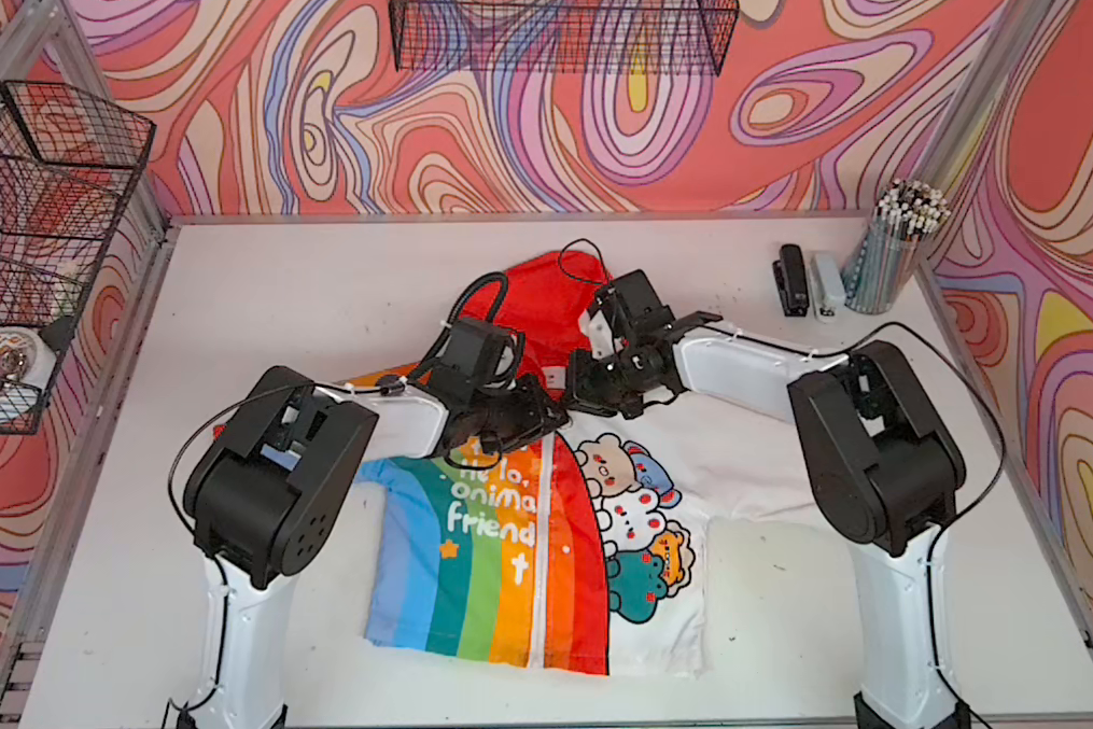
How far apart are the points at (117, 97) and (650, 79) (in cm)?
73.5
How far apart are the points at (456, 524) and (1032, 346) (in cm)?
74.6
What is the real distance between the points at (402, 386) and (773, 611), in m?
0.509
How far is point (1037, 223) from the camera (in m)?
0.981
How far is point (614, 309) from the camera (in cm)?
86.0
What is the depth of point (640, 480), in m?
0.932
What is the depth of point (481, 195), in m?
1.244
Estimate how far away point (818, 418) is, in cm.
56.6
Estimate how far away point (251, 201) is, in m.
1.246
